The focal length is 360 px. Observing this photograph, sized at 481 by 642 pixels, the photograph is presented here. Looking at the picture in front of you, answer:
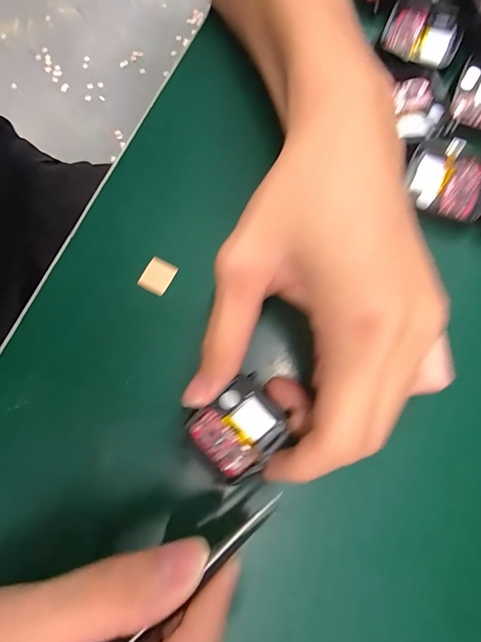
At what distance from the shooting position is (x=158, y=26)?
1.140 metres

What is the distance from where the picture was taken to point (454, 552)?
0.256 m

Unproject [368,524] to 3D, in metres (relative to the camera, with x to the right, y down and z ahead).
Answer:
(0.097, 0.155, 0.277)

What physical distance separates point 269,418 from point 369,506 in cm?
17.7

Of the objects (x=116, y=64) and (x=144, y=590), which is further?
(x=116, y=64)

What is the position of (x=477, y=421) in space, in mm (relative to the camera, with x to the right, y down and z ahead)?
(171, 72, 262)

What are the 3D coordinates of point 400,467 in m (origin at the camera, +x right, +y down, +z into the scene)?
(0.125, 0.114, 0.283)

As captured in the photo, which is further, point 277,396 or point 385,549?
point 385,549

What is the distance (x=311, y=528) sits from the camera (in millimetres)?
282

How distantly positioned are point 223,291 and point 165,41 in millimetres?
1307

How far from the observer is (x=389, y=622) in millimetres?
245

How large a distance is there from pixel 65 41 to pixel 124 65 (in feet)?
0.757

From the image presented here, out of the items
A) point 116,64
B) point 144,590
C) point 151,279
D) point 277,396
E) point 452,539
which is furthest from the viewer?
point 116,64

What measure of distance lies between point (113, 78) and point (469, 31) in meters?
1.199

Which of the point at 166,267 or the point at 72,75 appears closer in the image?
the point at 166,267

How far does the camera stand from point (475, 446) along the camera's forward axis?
264 mm

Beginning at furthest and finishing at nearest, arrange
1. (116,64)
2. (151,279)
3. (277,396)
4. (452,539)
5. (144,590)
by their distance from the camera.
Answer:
(116,64) > (452,539) > (151,279) > (277,396) > (144,590)

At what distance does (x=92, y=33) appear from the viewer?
1159 millimetres

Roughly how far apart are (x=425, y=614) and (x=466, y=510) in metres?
0.074

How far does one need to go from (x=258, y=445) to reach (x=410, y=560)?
188 millimetres

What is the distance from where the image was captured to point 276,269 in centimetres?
14.1

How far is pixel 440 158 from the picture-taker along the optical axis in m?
0.192

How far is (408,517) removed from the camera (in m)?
0.272
